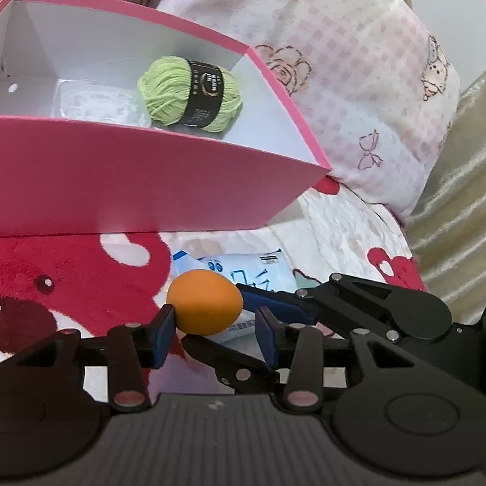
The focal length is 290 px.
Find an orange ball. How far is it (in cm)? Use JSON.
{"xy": [207, 302], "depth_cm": 15.7}
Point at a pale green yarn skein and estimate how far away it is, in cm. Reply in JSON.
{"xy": [165, 84], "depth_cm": 25.9}
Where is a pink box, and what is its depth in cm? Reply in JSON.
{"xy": [29, 161], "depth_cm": 12.0}
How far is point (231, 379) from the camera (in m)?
0.15
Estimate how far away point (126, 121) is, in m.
0.25
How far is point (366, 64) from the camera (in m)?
0.36
